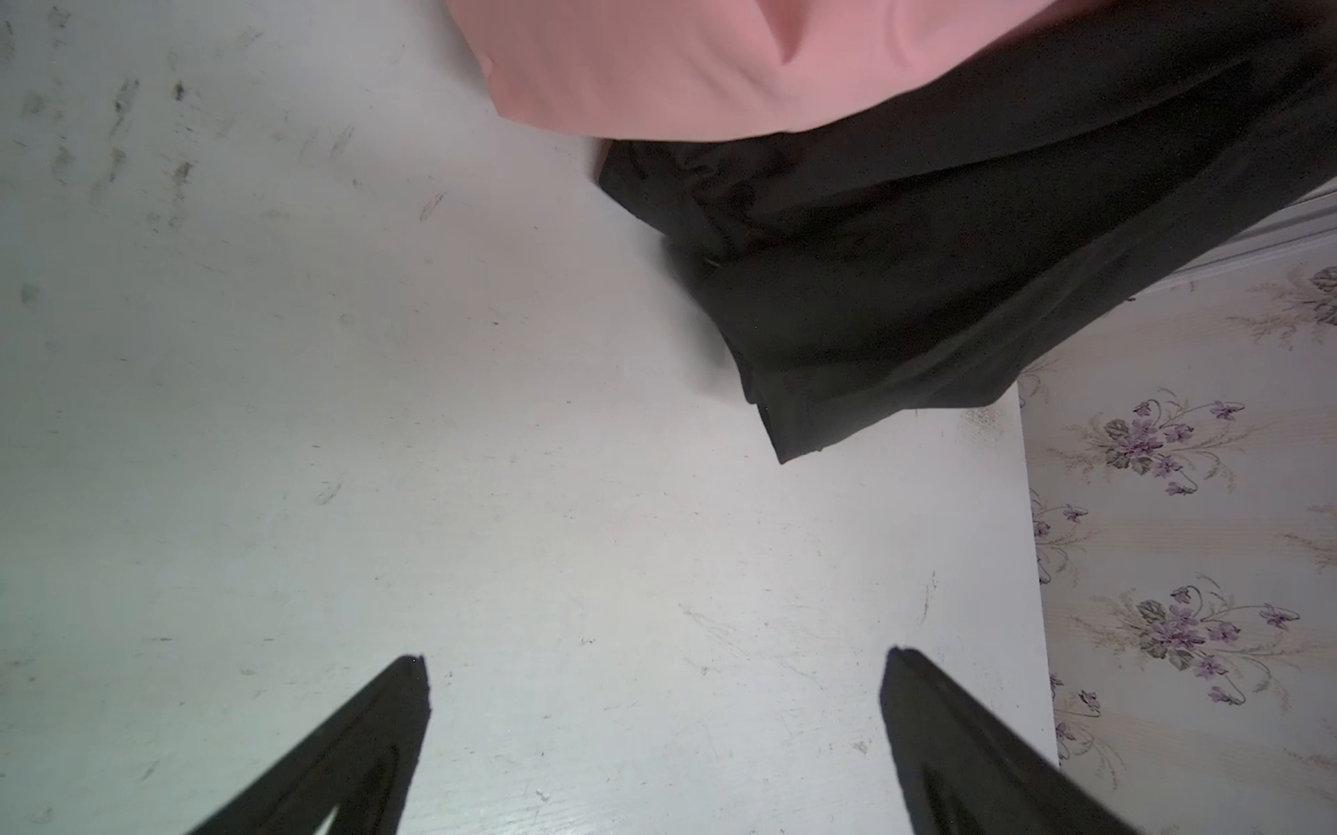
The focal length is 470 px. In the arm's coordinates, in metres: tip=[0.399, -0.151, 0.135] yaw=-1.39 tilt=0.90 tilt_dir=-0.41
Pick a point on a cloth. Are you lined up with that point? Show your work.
Cloth: pixel (921, 239)
Where the gripper would land if lowered straight down: (477, 608)
Offset right in the image ≈ 0.148 m
Offset up in the image ≈ 0.148 m
Image right, in the arm's axes = (cos(yaw), sin(yaw)) = (cos(-1.39), sin(-1.39)) = (0.180, -0.984)
Image up, in the arm's axes = (-sin(yaw), cos(yaw)) = (0.984, 0.180)
Move = offset right × image right + offset up × image up = 0.148 × (0.180, -0.984) + 0.148 × (0.984, 0.180) = (0.172, -0.119) m
New position = tip + move = (0.399, -0.151) + (0.172, -0.119) = (0.571, -0.270) m
Length of the move = √(0.172² + (-0.119)²) = 0.209 m
Lined up (within 0.02 m)? 0.209 ≥ 0.02, so no
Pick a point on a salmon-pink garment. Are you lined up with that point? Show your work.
Salmon-pink garment: pixel (702, 71)
Where the gripper would land if lowered straight down: (477, 608)
Offset right in the image ≈ 0.029 m
Offset up in the image ≈ 0.171 m
Image right, in the arm's axes = (cos(yaw), sin(yaw)) = (cos(-1.39), sin(-1.39)) = (0.180, -0.984)
Image up, in the arm's axes = (-sin(yaw), cos(yaw)) = (0.984, 0.180)
Move = offset right × image right + offset up × image up = 0.029 × (0.180, -0.984) + 0.171 × (0.984, 0.180) = (0.173, 0.002) m
New position = tip + move = (0.399, -0.151) + (0.173, 0.002) = (0.572, -0.149) m
Length of the move = √(0.173² + 0.002²) = 0.173 m
Lined up (within 0.02 m)? 0.173 ≥ 0.02, so no
